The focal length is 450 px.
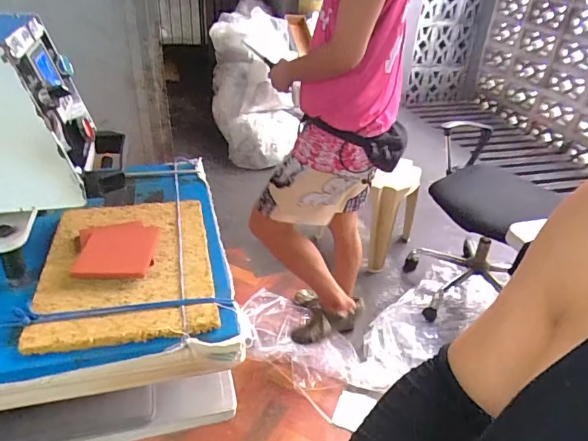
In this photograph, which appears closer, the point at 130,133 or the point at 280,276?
the point at 130,133

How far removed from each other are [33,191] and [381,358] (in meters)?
1.654

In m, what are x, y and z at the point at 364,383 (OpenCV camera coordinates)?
(0.270, 0.623, 1.731)

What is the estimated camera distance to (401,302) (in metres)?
2.181

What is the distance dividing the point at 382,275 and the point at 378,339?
0.585 m

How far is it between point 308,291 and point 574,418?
1899mm

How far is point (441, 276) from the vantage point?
238.4 cm

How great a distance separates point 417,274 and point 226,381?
196.4 cm

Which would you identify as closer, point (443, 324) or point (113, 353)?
point (113, 353)

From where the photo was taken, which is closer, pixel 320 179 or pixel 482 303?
pixel 320 179

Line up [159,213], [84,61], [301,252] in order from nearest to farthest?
[159,213], [84,61], [301,252]

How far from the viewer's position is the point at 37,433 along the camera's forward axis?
1.667 ft

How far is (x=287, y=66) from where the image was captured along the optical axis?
4.559ft

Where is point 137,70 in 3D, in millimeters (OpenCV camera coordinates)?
(-455, -438, 1318)

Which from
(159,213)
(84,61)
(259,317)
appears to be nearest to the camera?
(159,213)

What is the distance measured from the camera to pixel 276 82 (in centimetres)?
148.8

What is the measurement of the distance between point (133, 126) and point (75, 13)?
375 mm

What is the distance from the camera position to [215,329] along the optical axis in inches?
18.50

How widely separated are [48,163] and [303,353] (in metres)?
1.517

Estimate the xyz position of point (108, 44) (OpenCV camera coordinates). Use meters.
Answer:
(-0.495, -0.469, 1.208)

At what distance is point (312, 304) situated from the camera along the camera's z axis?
2043mm

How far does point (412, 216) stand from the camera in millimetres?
2690

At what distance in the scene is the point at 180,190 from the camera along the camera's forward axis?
740mm
